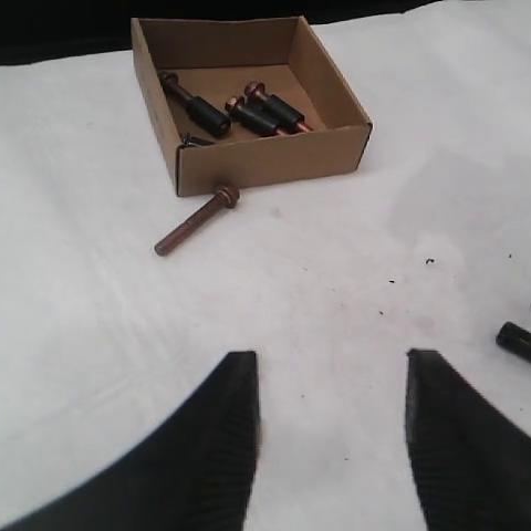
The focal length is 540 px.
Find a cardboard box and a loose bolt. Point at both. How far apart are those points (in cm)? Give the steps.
Cardboard box: pixel (271, 160), depth ≈ 39.6 cm
Loose bolt: pixel (198, 221), depth ≈ 37.4 cm
Gap across the image ≈ 6.6 cm
Depth gap = 39.6 - 37.4 = 2.2 cm
Straight-line distance = sqrt(gap across the image^2 + depth gap^2) = sqrt(6.6^2 + 2.2^2) = 7.0 cm
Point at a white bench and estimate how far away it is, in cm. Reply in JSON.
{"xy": [83, 354], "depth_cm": 30.7}
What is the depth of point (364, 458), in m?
0.30
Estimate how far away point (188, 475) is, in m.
0.07
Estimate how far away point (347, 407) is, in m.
0.32
